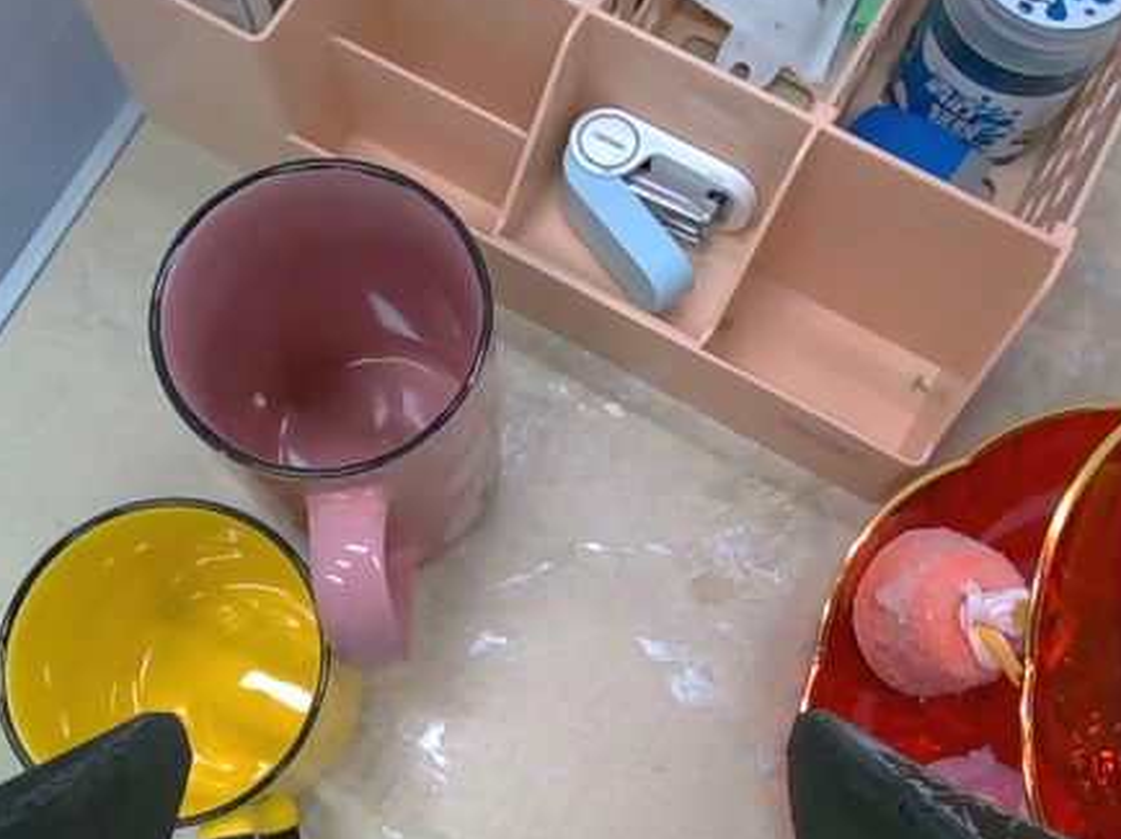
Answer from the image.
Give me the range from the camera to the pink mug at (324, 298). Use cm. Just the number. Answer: 31.0
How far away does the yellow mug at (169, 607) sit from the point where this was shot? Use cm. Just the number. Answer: 33.0
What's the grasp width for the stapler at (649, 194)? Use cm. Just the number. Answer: 5.7
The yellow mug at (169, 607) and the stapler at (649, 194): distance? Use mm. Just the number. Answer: 212
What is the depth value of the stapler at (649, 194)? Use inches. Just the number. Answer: 13.4
